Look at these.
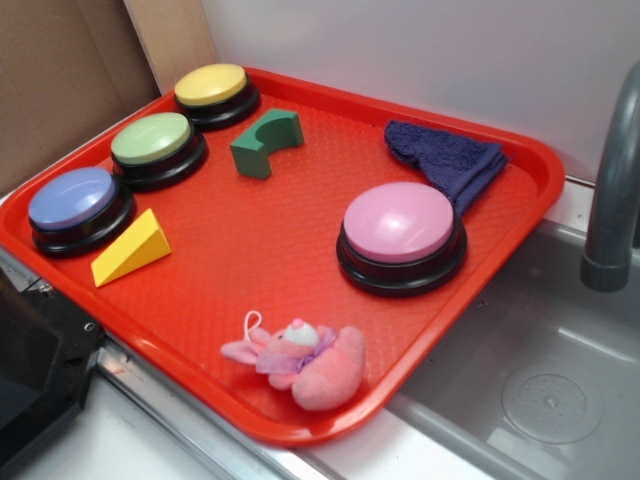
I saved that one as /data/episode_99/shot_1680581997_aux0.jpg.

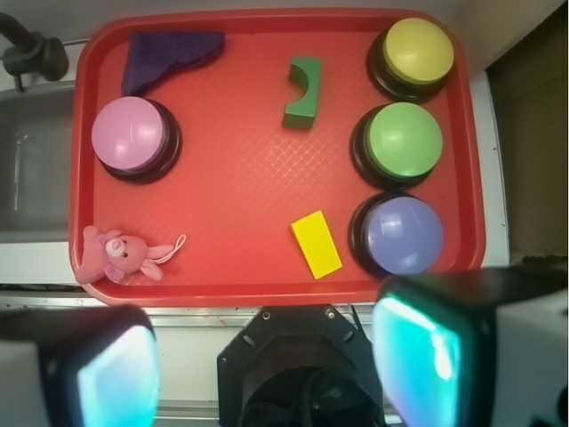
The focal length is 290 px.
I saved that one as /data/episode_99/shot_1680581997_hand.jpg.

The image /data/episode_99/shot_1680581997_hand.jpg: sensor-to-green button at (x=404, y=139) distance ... 0.267 meters.
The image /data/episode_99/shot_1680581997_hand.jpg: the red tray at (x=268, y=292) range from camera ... 0.284 meters.
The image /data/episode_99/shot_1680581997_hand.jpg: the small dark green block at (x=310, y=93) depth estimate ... 0.271 meters.
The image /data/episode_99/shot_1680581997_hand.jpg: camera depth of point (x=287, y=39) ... 0.311 meters.
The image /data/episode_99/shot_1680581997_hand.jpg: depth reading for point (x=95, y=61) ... 0.300 meters.
